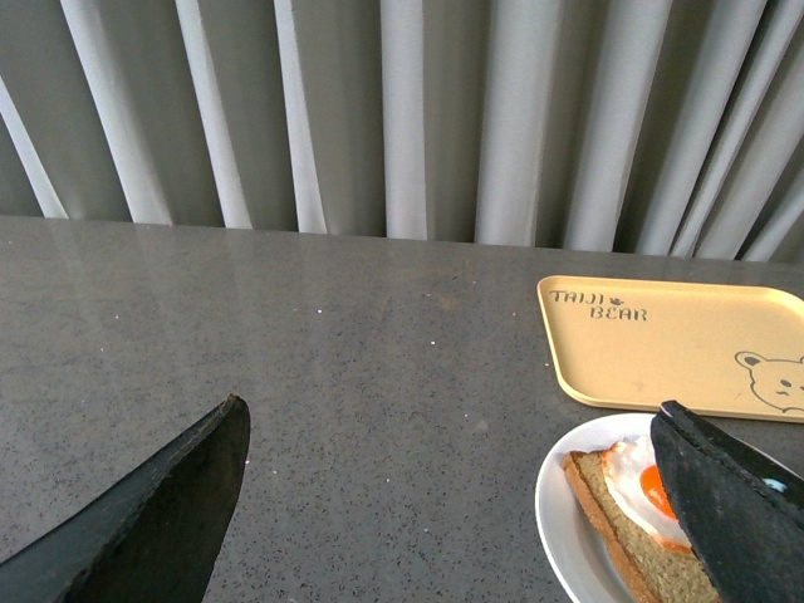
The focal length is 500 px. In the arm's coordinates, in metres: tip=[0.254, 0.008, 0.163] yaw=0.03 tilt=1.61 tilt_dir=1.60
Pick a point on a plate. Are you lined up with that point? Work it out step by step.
Plate: at (584, 570)
Where the gripper would land if lowered vertically: below the image
Error right in the image ≈ 0.105 m
Error up in the image ≈ 0.107 m
Image right, in the arm's axes = (cos(yaw), sin(yaw)) = (cos(0.03), sin(0.03)) = (1.000, 0.030)
Image up, in the arm's axes = (-sin(yaw), cos(yaw)) = (-0.030, 1.000)
Move = error right · image right + error up · image up = 0.105 · (1.000, 0.030) + 0.107 · (-0.030, 1.000) = (0.102, 0.110) m
New position = tip + move = (0.254, 0.008) + (0.102, 0.110) = (0.356, 0.118) m
Length of the move = √(0.102² + 0.110²) = 0.150 m
Lined up (within 0.02 m)? 0.150 ≥ 0.02, so no
